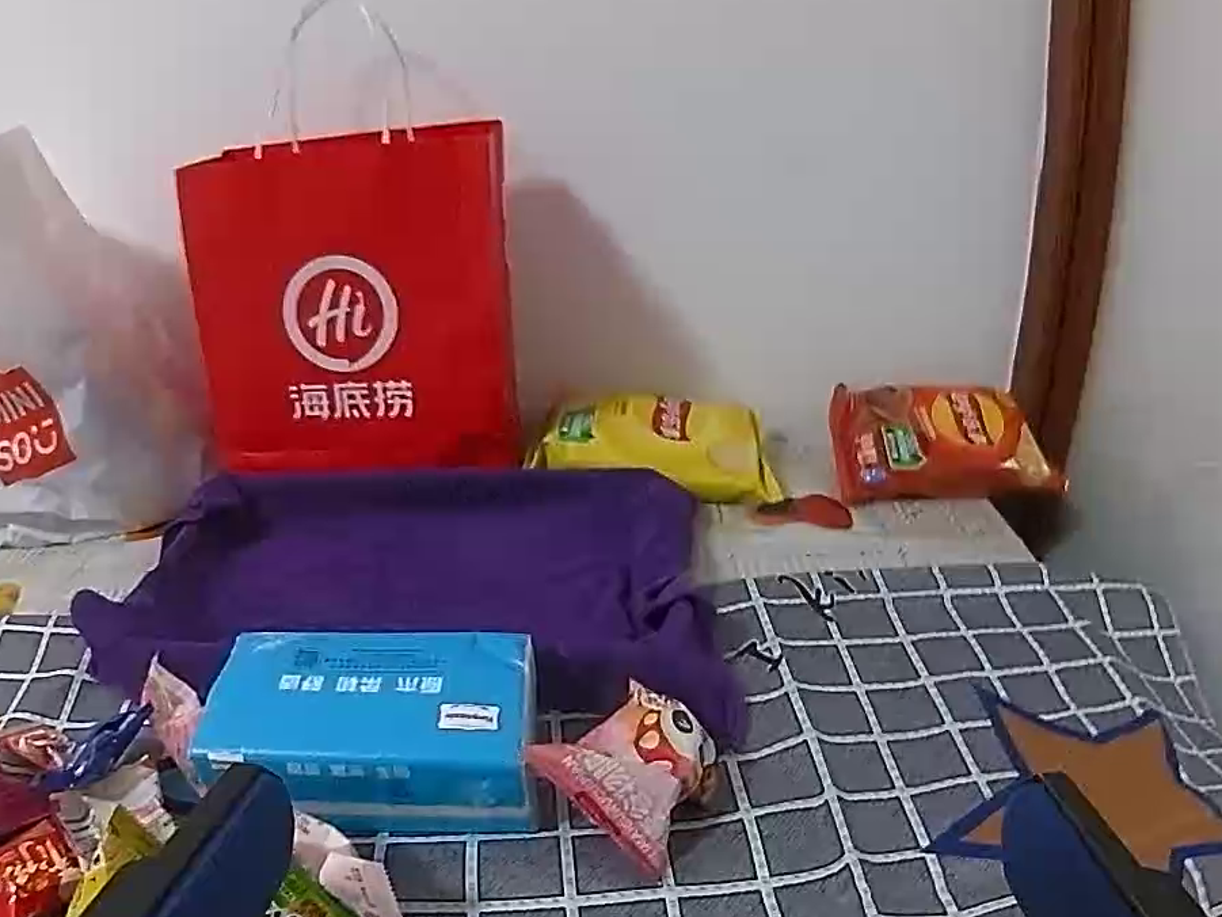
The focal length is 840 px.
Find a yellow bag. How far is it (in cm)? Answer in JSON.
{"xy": [703, 448], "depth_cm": 62.8}
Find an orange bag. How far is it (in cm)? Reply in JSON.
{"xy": [906, 441], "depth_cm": 64.7}
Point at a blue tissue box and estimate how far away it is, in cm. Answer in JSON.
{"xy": [402, 735], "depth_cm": 33.9}
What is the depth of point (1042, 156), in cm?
62.9
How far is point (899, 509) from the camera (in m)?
0.636
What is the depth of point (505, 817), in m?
0.354
